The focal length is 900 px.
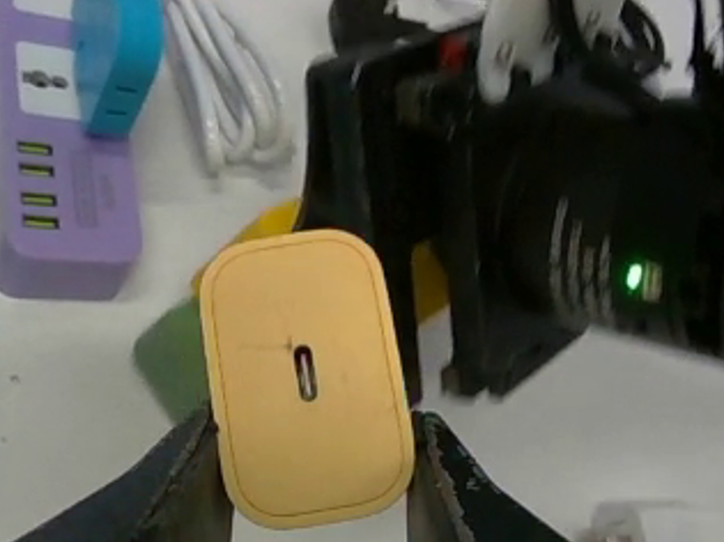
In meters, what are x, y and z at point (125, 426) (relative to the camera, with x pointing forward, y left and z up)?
(0.329, 0.087, -0.057)

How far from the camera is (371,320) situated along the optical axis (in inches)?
5.20

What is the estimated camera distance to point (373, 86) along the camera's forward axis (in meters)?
0.204

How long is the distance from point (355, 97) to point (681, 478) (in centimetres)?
34.2

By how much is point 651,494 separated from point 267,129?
10.21 inches

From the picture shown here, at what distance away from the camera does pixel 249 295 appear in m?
0.132

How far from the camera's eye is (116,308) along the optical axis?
1.148 ft

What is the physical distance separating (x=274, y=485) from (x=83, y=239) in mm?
223

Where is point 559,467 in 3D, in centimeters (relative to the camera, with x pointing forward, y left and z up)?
(42.3, -9.4, -9.4)

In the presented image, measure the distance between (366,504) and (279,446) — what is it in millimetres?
14

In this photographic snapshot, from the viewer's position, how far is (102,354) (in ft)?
1.107

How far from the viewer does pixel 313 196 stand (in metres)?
0.229

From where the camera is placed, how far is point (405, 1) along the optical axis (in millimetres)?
534

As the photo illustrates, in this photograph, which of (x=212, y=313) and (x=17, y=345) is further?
(x=17, y=345)

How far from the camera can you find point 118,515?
0.094 m

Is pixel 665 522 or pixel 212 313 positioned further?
pixel 665 522

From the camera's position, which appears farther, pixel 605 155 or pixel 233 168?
pixel 233 168

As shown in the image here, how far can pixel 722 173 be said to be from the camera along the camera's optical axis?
0.189 metres

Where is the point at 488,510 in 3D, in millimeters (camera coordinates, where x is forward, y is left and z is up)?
(97, -14, -26)

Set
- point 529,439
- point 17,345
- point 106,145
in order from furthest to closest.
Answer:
1. point 529,439
2. point 106,145
3. point 17,345

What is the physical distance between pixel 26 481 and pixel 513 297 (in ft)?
0.594

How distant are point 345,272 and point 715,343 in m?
0.103

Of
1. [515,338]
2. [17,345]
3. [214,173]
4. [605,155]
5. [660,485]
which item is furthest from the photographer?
[660,485]
